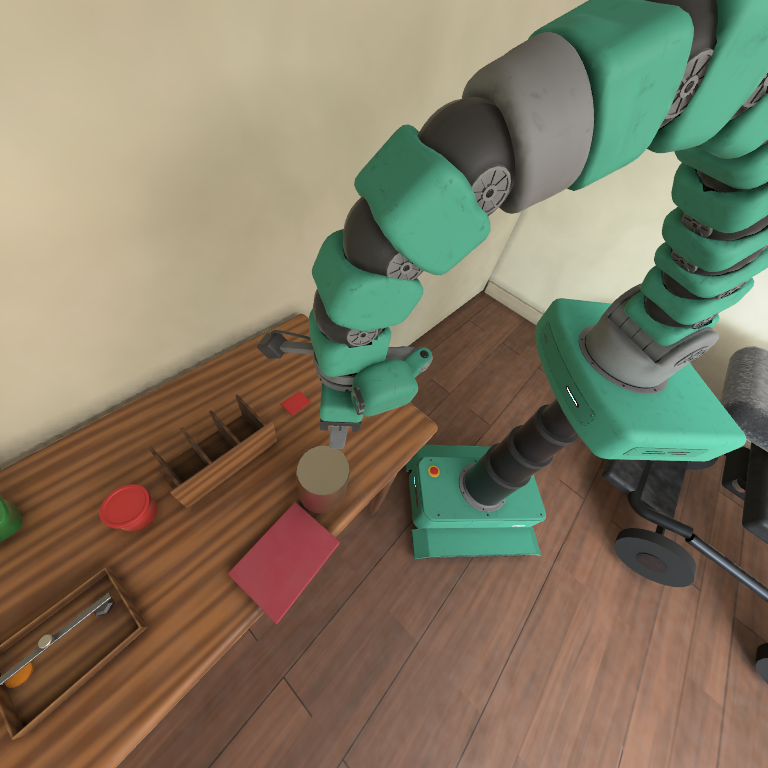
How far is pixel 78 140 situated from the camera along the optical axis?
0.457m

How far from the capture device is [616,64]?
0.181 m

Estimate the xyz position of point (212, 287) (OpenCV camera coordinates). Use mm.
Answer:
(-398, -224, 759)

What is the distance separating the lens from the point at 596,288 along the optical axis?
2011 millimetres

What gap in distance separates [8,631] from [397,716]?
108.4 cm

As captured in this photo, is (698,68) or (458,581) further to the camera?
(458,581)

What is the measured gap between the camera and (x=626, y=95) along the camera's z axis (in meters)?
0.192

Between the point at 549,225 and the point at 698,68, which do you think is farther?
the point at 549,225

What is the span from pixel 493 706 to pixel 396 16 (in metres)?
1.939

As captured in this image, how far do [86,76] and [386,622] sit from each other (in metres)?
1.541

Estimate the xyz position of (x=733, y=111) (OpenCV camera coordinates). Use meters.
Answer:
(0.243, -0.189, 0.227)

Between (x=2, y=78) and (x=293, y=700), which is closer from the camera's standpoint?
(x=2, y=78)

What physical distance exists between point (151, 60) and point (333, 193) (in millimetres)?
439

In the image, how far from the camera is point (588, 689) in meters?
1.179

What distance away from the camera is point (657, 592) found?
4.645 feet

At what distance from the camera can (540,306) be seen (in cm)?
230.7

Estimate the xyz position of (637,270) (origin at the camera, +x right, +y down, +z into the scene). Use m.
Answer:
(1.414, -0.633, 1.827)

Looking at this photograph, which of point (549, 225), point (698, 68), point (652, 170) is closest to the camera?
point (698, 68)

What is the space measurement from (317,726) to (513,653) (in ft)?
2.337

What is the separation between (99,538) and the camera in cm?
58.8

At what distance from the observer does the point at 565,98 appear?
0.617 feet

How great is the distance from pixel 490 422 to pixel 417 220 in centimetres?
171.9

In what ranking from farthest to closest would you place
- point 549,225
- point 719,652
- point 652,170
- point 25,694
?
1. point 549,225
2. point 652,170
3. point 719,652
4. point 25,694
